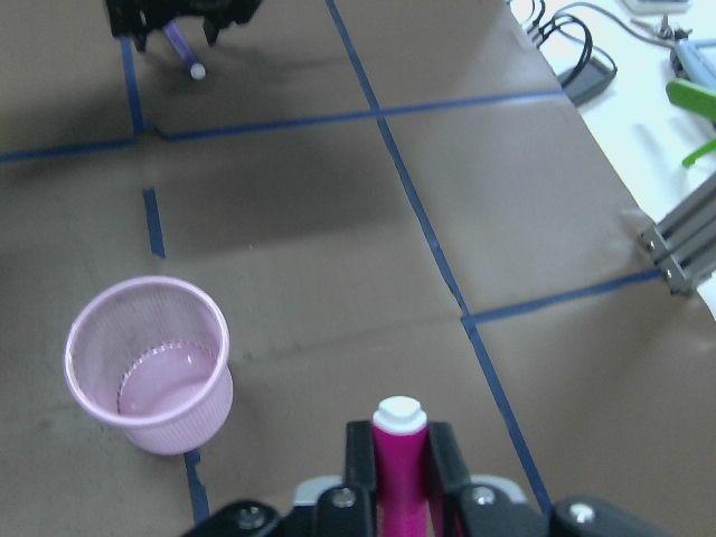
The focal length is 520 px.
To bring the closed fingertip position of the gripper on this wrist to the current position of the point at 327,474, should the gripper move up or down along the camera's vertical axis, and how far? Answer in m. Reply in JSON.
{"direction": "down", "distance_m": 0.090}

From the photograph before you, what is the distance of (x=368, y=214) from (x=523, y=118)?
23.5 centimetres

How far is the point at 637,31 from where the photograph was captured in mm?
822

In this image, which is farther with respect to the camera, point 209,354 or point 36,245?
point 36,245

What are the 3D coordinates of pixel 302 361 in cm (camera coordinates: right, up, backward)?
(-4.9, -7.6, -40.6)

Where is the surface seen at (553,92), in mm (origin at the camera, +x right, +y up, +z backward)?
(226, 207, -619)

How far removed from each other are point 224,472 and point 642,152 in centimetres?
64.3

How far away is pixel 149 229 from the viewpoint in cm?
44.4

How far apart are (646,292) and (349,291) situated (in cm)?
28.4

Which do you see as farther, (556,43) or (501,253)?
(556,43)

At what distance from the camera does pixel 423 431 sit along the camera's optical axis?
5.59 inches

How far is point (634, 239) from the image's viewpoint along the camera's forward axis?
0.522 meters

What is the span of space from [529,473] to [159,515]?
265 millimetres

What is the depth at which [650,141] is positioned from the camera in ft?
2.296

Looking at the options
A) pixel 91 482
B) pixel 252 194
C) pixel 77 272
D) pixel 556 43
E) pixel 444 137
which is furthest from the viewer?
pixel 556 43

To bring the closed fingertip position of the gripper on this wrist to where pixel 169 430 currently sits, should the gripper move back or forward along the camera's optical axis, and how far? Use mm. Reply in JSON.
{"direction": "forward", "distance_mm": 136}

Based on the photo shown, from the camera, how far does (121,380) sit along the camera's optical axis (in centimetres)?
36.1

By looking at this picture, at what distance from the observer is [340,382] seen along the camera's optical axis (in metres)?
0.403

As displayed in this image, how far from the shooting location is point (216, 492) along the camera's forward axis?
0.351 m

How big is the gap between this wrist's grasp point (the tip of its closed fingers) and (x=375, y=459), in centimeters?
2.1

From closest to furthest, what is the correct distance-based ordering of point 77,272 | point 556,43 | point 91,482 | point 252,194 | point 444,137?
point 91,482
point 77,272
point 252,194
point 444,137
point 556,43

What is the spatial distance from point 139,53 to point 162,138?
0.124 meters

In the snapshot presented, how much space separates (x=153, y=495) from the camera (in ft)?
1.131

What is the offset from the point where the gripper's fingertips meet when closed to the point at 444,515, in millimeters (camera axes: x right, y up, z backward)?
(8, 0, 36)

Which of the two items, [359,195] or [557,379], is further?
[359,195]

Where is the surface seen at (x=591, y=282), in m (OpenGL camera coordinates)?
(0.214, -0.016, -0.487)

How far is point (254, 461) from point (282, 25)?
48.2 cm
